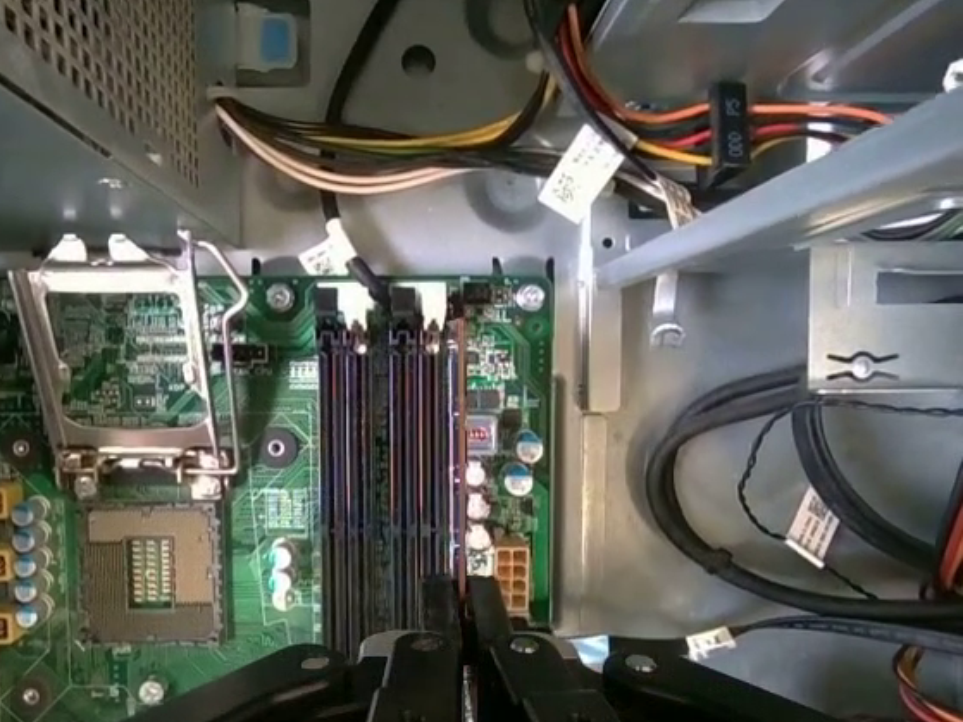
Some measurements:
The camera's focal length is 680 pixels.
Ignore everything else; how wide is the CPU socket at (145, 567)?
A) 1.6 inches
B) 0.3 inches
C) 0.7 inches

A)

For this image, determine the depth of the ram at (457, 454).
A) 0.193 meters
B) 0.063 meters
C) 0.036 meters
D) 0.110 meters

A)

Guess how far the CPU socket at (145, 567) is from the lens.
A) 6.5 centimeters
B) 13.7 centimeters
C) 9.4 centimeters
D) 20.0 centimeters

D)

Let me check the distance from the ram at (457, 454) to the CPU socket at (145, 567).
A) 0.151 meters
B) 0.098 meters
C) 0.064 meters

B)

